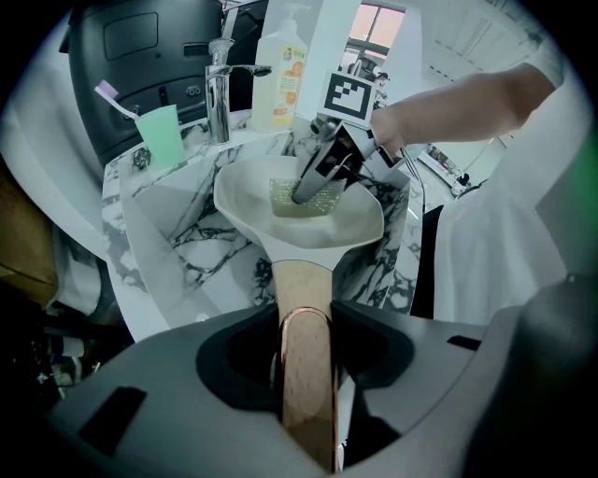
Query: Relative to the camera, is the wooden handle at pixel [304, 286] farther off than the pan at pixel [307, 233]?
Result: no
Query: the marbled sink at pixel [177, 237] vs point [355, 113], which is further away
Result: marbled sink at pixel [177, 237]
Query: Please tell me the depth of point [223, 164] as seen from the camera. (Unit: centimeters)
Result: 25
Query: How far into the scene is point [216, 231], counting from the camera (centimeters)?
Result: 28
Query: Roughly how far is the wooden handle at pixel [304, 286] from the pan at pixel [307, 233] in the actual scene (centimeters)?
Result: 21
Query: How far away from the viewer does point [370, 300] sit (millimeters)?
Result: 115
